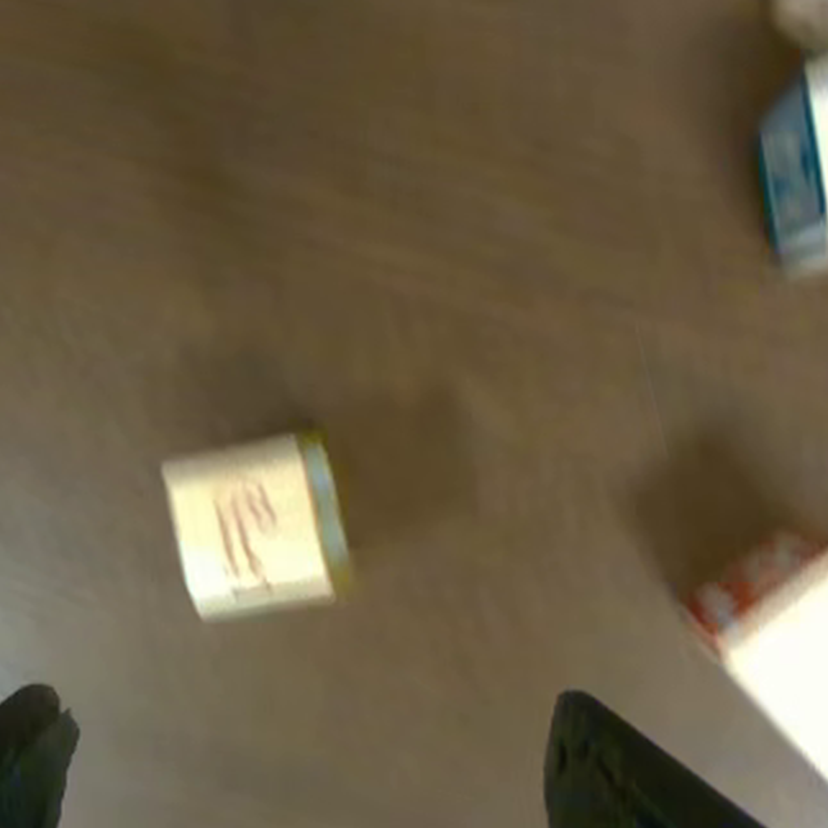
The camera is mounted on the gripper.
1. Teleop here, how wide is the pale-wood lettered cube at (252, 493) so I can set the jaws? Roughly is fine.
In reality, the pale-wood lettered cube at (252, 493) is 0.03 m wide.
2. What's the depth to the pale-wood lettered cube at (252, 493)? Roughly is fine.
From the lens, the pale-wood lettered cube at (252, 493) is about 0.18 m away.
